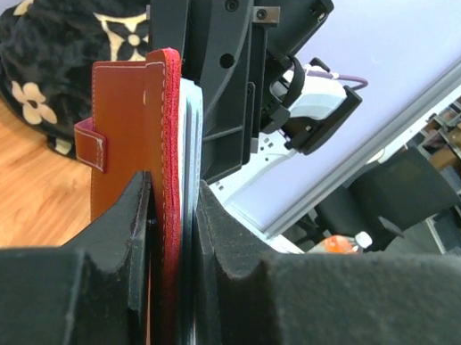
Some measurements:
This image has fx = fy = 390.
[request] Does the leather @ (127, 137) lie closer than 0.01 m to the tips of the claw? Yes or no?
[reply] no
